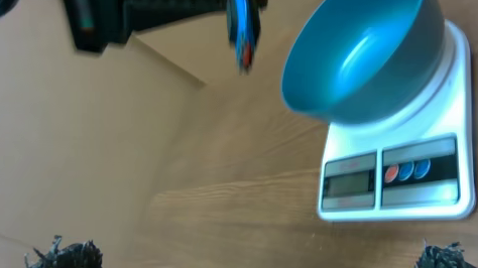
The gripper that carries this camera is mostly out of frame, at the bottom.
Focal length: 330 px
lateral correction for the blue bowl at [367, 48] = right
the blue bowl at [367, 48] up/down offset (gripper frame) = up by 15mm
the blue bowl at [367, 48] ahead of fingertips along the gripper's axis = 306mm
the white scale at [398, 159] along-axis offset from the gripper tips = 188mm
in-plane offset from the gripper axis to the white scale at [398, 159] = right by 122mm / down by 63mm
